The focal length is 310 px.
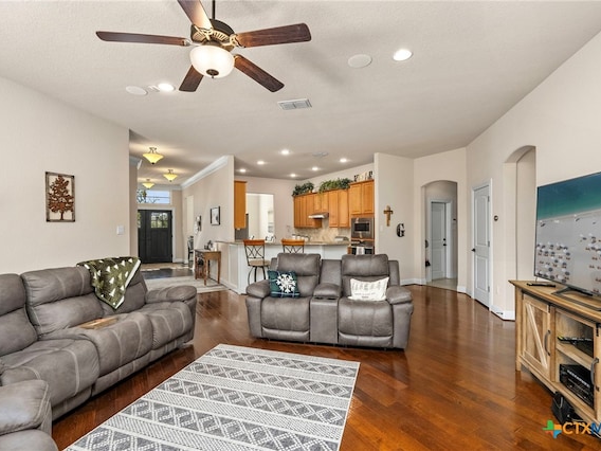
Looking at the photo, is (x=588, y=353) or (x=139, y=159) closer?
(x=588, y=353)

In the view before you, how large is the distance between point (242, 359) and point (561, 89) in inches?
160

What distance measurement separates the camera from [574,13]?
7.29 feet

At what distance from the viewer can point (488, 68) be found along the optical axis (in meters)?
2.98

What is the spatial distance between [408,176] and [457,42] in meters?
4.55

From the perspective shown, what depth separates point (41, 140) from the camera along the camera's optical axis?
345 centimetres

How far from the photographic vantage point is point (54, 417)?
2.02 m

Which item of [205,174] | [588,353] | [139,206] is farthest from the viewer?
[139,206]

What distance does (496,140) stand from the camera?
14.9 ft

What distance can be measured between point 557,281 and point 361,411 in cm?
190

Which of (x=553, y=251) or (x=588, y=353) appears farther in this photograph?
(x=553, y=251)

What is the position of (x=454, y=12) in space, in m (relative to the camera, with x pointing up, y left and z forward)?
(1.50, -1.08, 2.17)

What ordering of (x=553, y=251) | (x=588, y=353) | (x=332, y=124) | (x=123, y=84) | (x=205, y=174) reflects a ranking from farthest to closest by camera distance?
(x=205, y=174)
(x=332, y=124)
(x=123, y=84)
(x=553, y=251)
(x=588, y=353)

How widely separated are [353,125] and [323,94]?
4.00 feet

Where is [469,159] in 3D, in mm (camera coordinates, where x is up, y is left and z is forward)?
(1251, -3184, 5843)

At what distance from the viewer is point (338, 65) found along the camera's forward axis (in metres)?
2.90

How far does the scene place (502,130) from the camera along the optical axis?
14.2ft

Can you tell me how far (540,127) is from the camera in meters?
3.37

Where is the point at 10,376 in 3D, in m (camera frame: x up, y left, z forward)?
(-0.87, 1.68, 1.75)

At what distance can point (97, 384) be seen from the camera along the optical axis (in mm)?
2301

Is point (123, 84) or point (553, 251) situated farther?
point (123, 84)

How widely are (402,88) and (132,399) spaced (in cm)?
387

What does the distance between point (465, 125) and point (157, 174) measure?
790 centimetres
